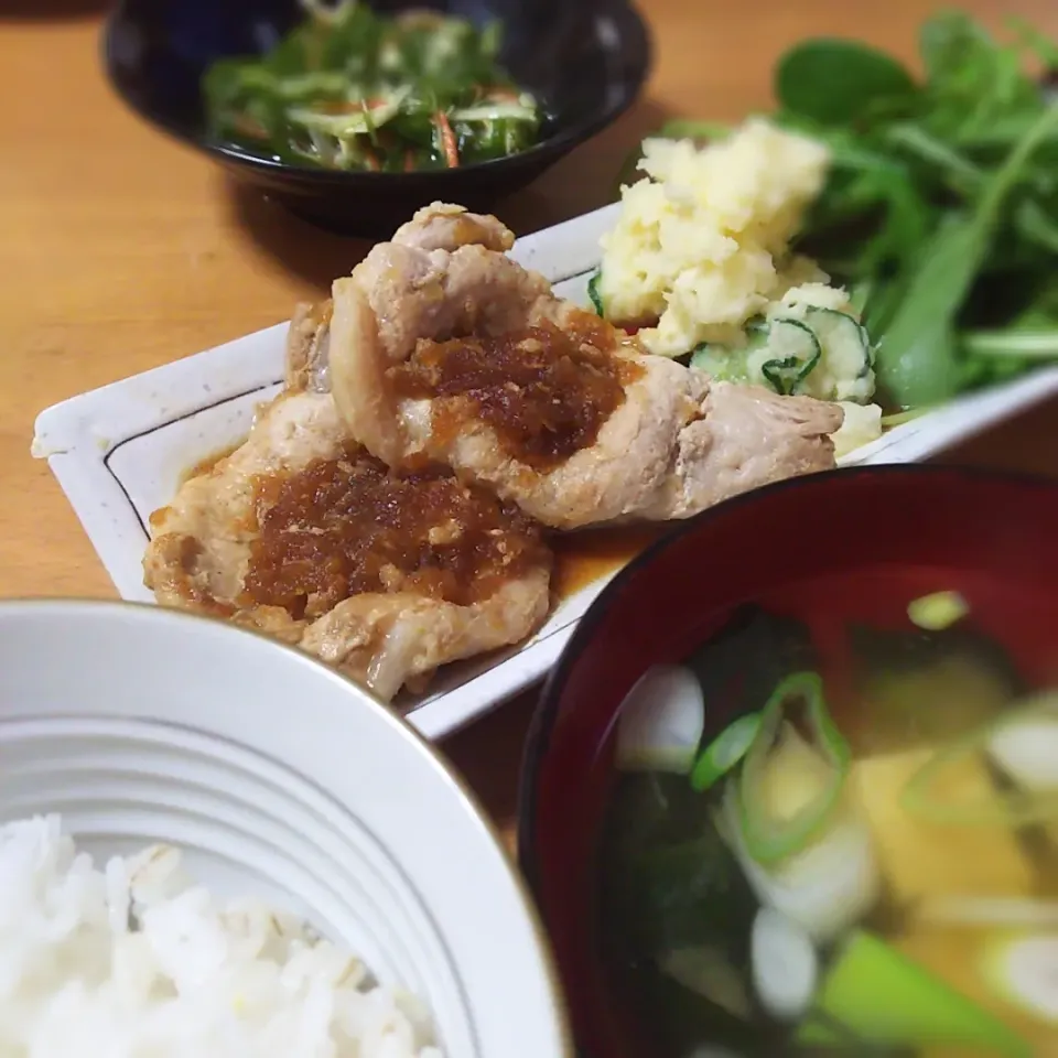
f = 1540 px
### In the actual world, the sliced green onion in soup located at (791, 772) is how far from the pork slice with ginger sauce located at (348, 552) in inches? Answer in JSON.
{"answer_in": 3.5}

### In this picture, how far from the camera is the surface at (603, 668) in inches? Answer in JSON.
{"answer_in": 8.6}

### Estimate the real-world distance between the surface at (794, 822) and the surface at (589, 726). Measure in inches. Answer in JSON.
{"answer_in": 1.3}

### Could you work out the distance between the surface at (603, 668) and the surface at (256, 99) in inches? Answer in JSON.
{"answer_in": 8.2}

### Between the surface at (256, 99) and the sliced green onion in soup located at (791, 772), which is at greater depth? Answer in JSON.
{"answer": "surface at (256, 99)"}

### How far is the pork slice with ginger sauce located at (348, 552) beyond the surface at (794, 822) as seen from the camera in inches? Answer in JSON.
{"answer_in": 2.0}

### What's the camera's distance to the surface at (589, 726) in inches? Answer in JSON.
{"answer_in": 8.5}

